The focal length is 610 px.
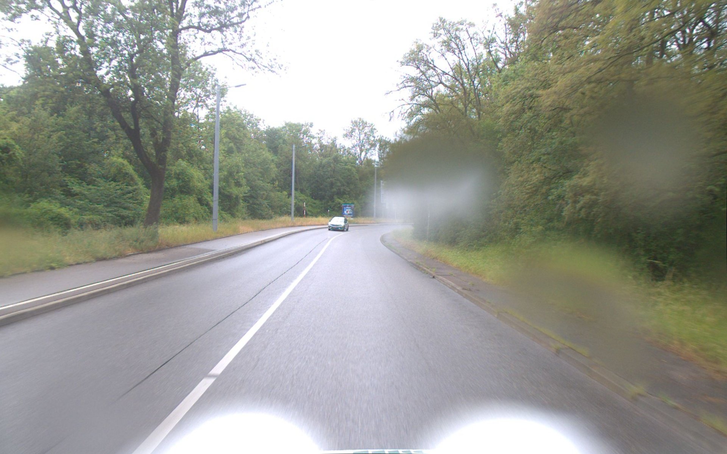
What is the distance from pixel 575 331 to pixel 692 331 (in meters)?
1.45

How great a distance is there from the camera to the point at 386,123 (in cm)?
3818

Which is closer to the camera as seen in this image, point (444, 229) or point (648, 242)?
point (648, 242)

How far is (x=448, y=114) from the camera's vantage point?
3484cm

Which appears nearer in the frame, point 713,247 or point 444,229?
point 713,247

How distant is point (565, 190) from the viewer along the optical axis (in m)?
17.1

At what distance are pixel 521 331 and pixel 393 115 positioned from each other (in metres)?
30.2

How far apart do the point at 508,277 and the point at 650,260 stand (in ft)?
12.5

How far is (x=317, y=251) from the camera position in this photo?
3106cm

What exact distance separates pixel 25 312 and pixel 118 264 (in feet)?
30.1

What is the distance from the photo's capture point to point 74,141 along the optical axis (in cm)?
3782

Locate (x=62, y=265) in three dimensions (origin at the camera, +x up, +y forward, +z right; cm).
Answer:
(-106, 1636, -822)

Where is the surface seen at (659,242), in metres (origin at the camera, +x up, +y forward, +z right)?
(-0.48, 16.12, 7.65)

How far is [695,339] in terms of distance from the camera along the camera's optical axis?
698 centimetres

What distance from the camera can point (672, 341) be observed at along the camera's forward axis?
297 inches

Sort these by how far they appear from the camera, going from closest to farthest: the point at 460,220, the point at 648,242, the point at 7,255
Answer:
the point at 7,255, the point at 648,242, the point at 460,220

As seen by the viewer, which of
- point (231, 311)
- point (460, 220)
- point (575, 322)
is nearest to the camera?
point (575, 322)

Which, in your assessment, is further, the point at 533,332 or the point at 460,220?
the point at 460,220

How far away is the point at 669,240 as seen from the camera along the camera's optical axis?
1606 centimetres

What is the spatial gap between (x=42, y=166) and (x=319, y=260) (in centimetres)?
1908

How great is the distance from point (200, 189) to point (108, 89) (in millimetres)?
25943

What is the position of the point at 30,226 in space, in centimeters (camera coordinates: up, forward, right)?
(-13, 2396, -1331)

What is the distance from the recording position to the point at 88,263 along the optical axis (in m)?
17.9
